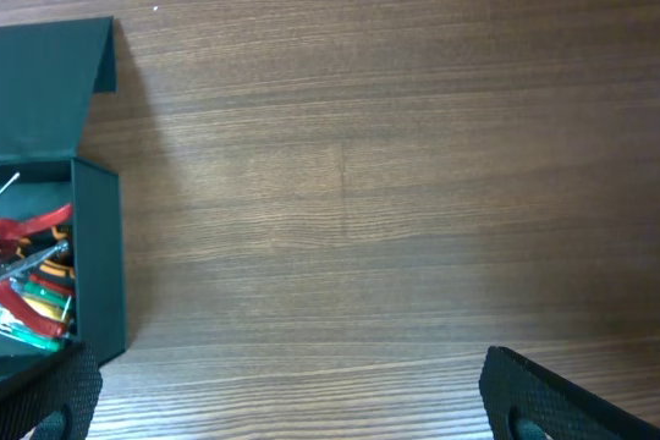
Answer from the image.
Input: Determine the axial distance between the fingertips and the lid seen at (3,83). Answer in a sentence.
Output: In the pointing direction, the distance still to close between the jaws and the lid seen at (3,83) is 12.3 inches.
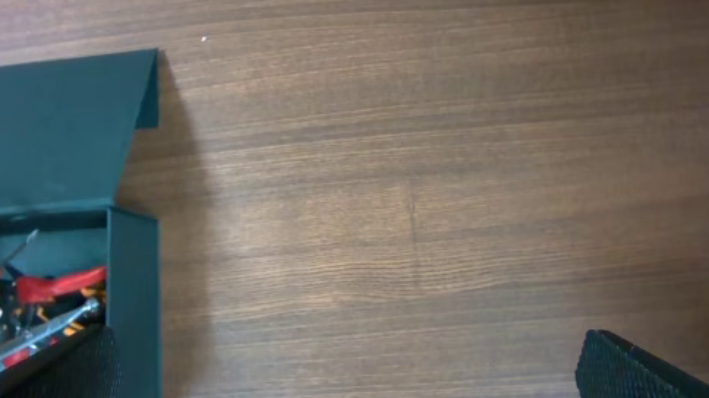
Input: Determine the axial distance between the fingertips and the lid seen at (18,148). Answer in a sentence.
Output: In the pointing direction, the distance still to close between the jaws and the lid seen at (18,148) is 11.4 inches.
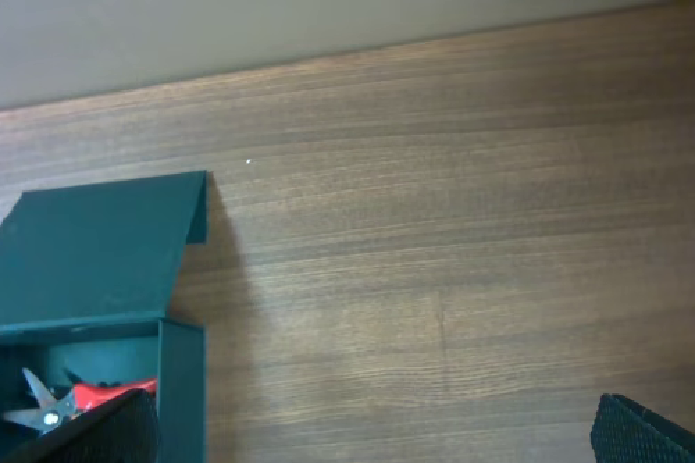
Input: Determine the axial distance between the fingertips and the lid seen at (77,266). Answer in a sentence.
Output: In the pointing direction, the distance still to close between the jaws and the lid seen at (77,266) is 11.1 inches.
